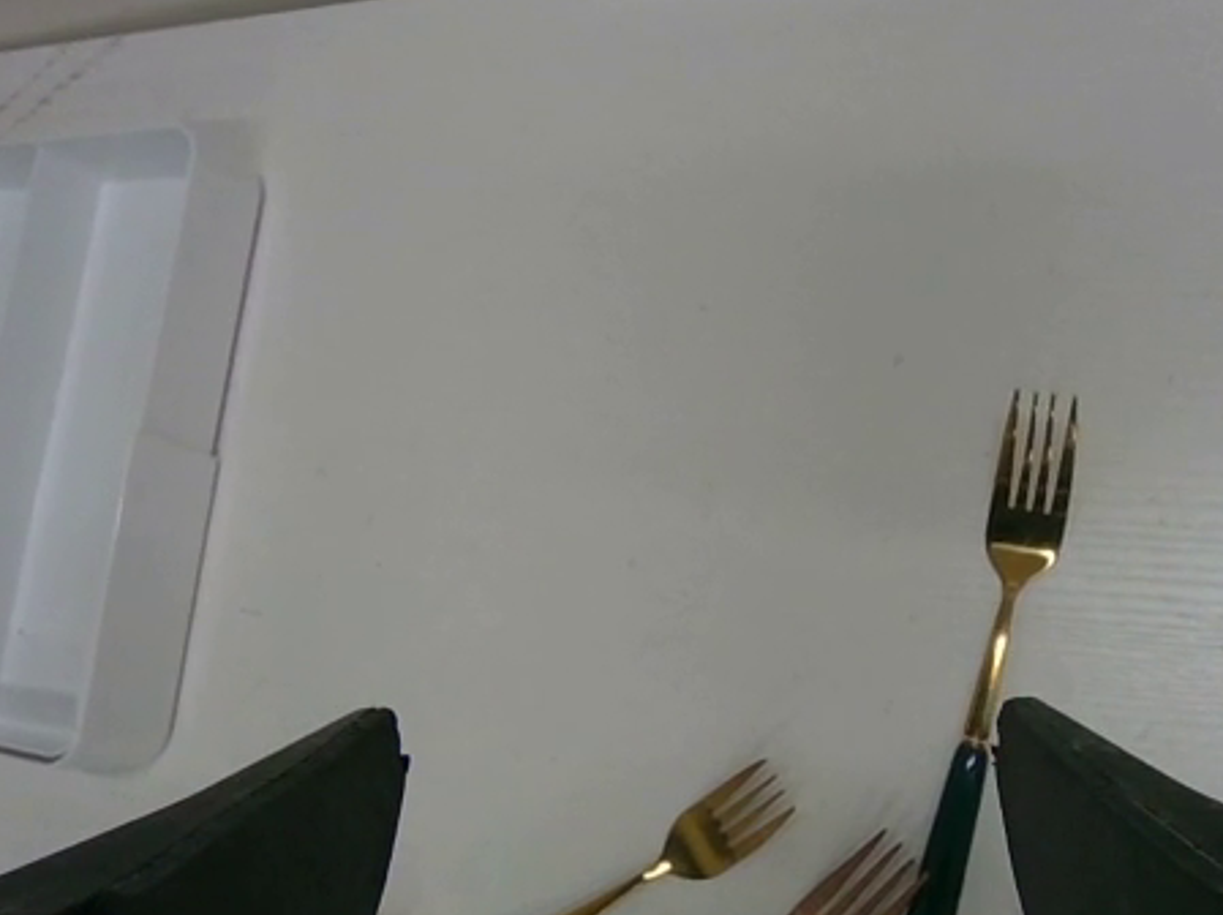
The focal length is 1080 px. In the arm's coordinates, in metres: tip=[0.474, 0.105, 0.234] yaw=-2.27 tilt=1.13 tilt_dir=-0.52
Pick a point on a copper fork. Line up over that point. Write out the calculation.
Copper fork: pixel (853, 908)
Spot straight below the gripper: (944, 786)
Offset right in the image ≈ -0.031 m
Offset up in the image ≈ -0.036 m
Image right, in the arm's axes = (cos(yaw), sin(yaw)) = (cos(-2.27), sin(-2.27)) = (-0.644, -0.765)
Image up, in the arm's axes = (-sin(yaw), cos(yaw)) = (0.765, -0.644)
Move = offset right · image right + offset up · image up = -0.031 · (-0.644, -0.765) + (-0.036) · (0.765, -0.644) = (-0.008, 0.047) m
Target = tip + move = (0.474, 0.105) + (-0.008, 0.047) = (0.466, 0.152) m
Length of the move = √((-0.008)² + 0.047²) = 0.048 m
Lined up before the move (within 0.02 m)? 0.048 ≥ 0.02, so no
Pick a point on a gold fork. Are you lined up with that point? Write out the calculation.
Gold fork: pixel (1030, 496)
Spot straight below the gripper: (944, 786)
Offset right in the image ≈ 0.032 m
Offset up in the image ≈ 0.088 m
Image right, in the arm's axes = (cos(yaw), sin(yaw)) = (cos(-2.27), sin(-2.27)) = (-0.644, -0.765)
Image up, in the arm's axes = (-sin(yaw), cos(yaw)) = (0.765, -0.644)
Move = offset right · image right + offset up · image up = 0.032 · (-0.644, -0.765) + 0.088 · (0.765, -0.644) = (0.047, -0.081) m
Target = tip + move = (0.474, 0.105) + (0.047, -0.081) = (0.521, 0.024) m
Length of the move = √(0.047² + (-0.081)²) = 0.094 m
Lined up (within 0.02 m)? 0.094 ≥ 0.02, so no
